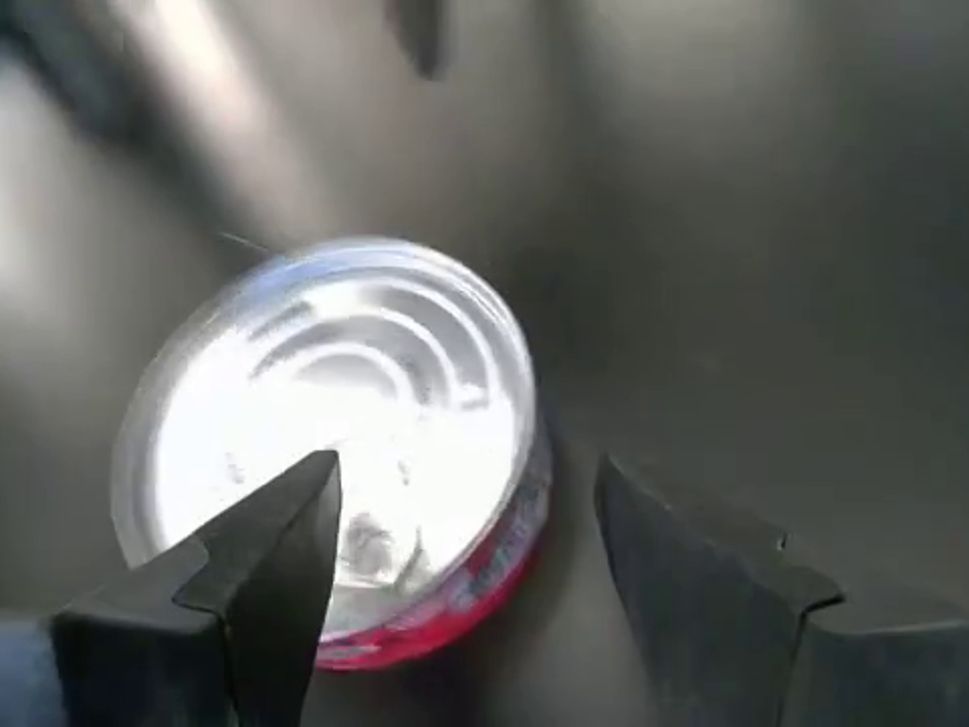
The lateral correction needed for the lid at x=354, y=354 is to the left.
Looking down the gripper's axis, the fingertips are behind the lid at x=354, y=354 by 0.030 metres.
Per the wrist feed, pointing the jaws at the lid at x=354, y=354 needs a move up.
